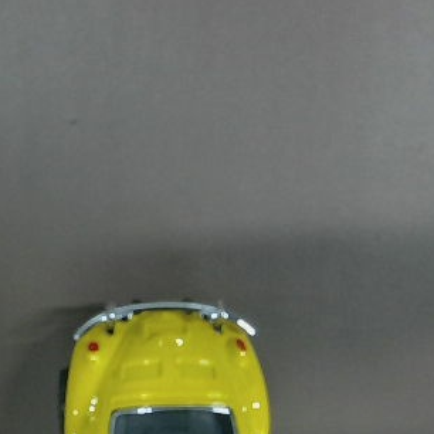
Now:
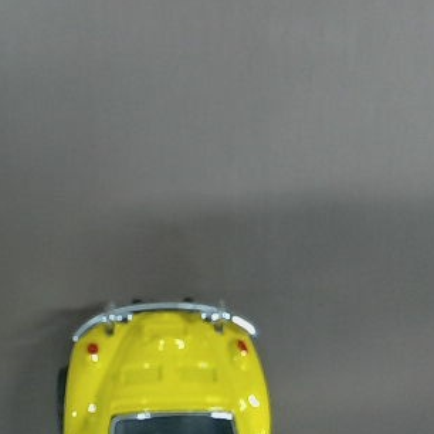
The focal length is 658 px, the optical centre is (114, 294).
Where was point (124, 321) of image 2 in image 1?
moved
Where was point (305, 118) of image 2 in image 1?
[391, 245]
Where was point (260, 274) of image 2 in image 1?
[341, 384]
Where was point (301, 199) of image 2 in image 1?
[383, 317]
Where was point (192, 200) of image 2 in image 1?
[283, 315]
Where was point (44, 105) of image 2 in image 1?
[153, 225]
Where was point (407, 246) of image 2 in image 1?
out of view
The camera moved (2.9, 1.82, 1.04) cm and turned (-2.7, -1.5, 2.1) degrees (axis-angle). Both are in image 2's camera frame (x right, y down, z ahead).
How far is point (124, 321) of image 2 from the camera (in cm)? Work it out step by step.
Match in image 1: it moved, so can't triangulate
Depth ≈ 14.7 cm
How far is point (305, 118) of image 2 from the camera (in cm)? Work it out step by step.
Match in image 1: (391, 245)
Lens distortion: small
Corrected for the turn = (391, 245) rotated by (2.7, 1.5, -2.1) degrees = (410, 202)
Shift in x = 410 − 305 = 105 px
Pixels from centre = 410 − 114 = 296 px
Depth = (focal length × move right − pixels from centre × move ahead) ÷ shift = (658 × 2.9 − 296 × 1.04) ÷ 105 = (1908.2 − 307.84) ÷ 105 = 1600.36 ÷ 105 = 15.2 cm
